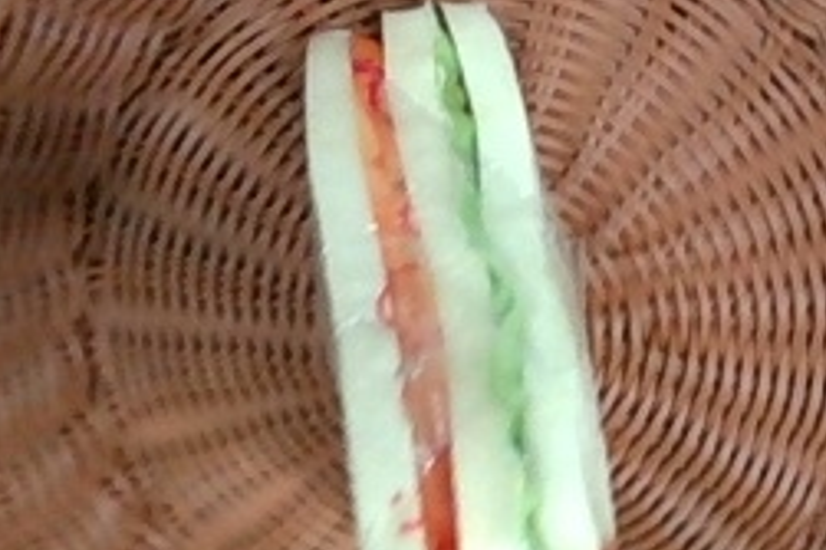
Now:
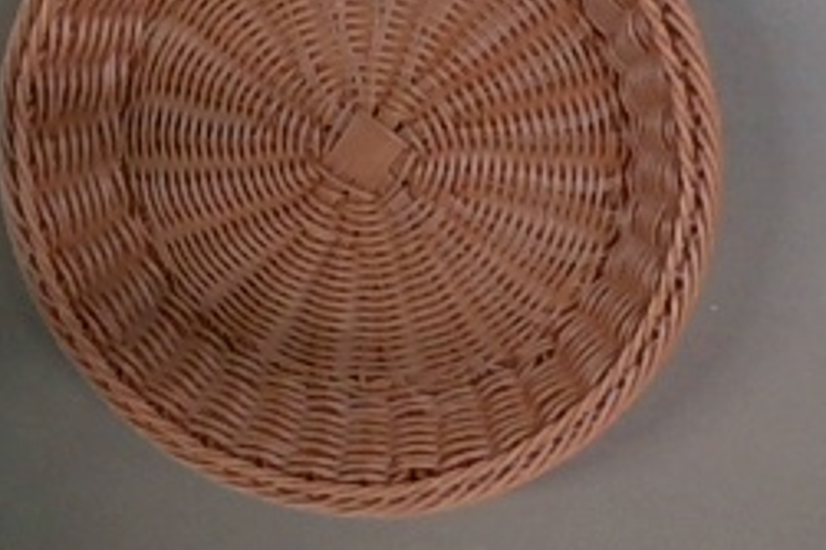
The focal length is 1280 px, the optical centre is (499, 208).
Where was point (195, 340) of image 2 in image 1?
[98, 489]
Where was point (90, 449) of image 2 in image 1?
out of view
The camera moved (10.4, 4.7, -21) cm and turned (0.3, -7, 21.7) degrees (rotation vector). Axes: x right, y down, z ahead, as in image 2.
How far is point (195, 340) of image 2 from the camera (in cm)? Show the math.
Same point in image 1: (98, 489)
Lens distortion: small
Corrected for the turn = (98, 489) rotated by (-0.3, 7, -21.7) degrees = (389, 586)
Parallax in y = 586 - 340 = 246 px
Pixels from centre = 586 - 208 = 378 px
Depth = (focal length * move down - pixels from centre * move ahead) / parallax = (1280 * 4.7 - 378 * (-21)) / 246 = (6016 - (-7938)) / 246 = 13954 / 246 = 56.7 cm
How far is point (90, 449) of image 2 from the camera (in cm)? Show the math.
Same point in image 1: out of view, so can't triangulate
Depth ≈ 60.2 cm
